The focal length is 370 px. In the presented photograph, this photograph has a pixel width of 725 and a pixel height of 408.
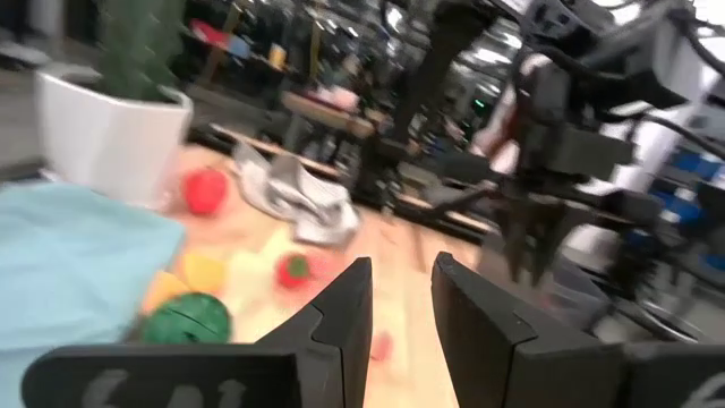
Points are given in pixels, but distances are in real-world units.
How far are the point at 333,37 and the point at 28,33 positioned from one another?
3.003 meters

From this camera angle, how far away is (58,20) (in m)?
3.857

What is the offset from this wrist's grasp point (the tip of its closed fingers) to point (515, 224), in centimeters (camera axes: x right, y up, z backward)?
(12.6, 0.4, -22.3)

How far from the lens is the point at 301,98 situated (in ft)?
6.987

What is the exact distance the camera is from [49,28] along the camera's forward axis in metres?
3.739

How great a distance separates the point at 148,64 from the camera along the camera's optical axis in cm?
39.3

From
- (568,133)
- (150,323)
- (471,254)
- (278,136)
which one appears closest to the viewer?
(150,323)

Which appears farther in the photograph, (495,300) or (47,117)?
(47,117)

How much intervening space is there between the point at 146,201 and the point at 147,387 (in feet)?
1.504

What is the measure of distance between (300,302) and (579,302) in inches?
14.74

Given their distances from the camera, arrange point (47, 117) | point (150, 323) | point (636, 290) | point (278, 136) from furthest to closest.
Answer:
point (278, 136), point (636, 290), point (47, 117), point (150, 323)

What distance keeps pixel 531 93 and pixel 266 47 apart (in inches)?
174.41

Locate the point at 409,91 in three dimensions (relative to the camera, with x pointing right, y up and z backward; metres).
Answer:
(0.078, 0.210, -0.660)

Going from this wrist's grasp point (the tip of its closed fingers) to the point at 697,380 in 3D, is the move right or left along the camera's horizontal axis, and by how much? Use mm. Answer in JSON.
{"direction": "right", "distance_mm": 22}

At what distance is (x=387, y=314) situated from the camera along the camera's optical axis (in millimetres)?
441

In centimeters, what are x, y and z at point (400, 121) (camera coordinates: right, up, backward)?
(6.5, 16.3, -69.3)

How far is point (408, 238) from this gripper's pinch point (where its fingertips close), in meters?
0.580

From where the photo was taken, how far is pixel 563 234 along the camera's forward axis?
0.328 meters

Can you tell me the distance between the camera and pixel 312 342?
0.059m

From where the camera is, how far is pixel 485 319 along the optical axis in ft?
0.223

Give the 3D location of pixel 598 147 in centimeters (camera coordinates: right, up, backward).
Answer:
(18.1, 4.7, -28.4)

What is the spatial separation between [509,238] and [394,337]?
16.4 cm

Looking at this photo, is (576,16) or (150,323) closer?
(150,323)

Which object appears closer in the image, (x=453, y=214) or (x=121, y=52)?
(x=121, y=52)

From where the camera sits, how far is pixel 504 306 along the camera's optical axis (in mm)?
73

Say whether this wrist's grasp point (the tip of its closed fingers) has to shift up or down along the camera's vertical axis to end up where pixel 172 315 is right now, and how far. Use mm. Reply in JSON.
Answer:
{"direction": "down", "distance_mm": 57}

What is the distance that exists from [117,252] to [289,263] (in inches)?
6.58
